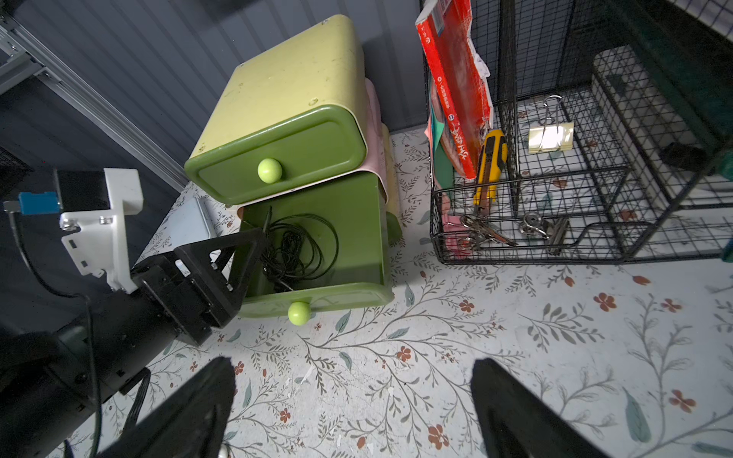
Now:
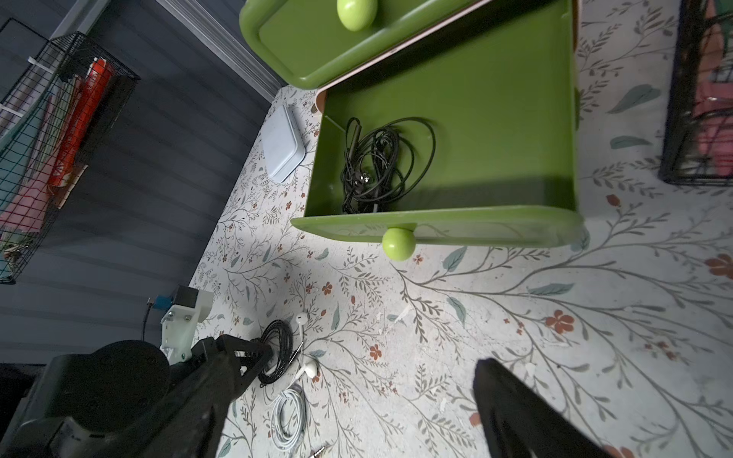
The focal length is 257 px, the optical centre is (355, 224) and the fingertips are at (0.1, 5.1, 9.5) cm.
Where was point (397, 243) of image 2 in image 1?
[299, 313]
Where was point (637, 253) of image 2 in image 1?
[434, 304]
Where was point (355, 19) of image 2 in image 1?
[269, 178]
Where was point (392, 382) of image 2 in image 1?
[299, 438]
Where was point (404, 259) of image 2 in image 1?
[305, 325]
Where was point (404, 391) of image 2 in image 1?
[310, 441]
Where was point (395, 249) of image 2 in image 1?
[297, 317]
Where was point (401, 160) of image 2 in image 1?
[302, 252]
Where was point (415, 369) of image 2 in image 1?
[317, 419]
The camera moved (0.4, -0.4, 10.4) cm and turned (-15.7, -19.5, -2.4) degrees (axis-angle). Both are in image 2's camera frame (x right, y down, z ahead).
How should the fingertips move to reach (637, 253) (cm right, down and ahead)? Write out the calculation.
Same point in image 1: (434, 304)
Lens distortion: small
Corrected for the turn = (434, 304) rotated by (15.7, 19.5, 2.4) degrees = (536, 244)
Disparity in x = 536 − 637 = -101 px
Pixels from centre = 536 − 355 = 181 px
Depth = (focal length × move right − pixels from centre × move ahead) ÷ disparity = (257 × 0.4 − 181 × 10.4) ÷ (-101) = (102.8 − 1882.4) ÷ (-101) = -1779.6 ÷ (-101) = 17.6 cm
Right of the camera = (x − centre x) × depth ÷ focal length = (637 − 355) × 17.6 ÷ 257 = 19.3 cm
Down from the camera = (y − centre y) × depth ÷ focal length = (253 − 224) × 17.6 ÷ 257 = 2.0 cm
Offset = (right, down, depth) − fingertips = (19.3, 2.0, 17.6) − (0.1, 5.1, 9.5) = (19.2, -3.1, 8.1) cm
Is that point where the fingertips would close? no
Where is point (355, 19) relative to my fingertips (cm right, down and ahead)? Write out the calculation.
Same point in image 1: (269, 178)
Lens distortion: small, but non-square pixels can throw off triangulation
Estimated depth ≈ 14.9 cm
Right of the camera ≈ 0.0 cm
Down from the camera ≈ -11.1 cm
Offset = (right, down, depth) − fingertips = (0.0, -11.1, 14.9) − (0.1, 5.1, 9.5) = (-0.1, -16.2, 5.4) cm
Is that point where the fingertips would close? no
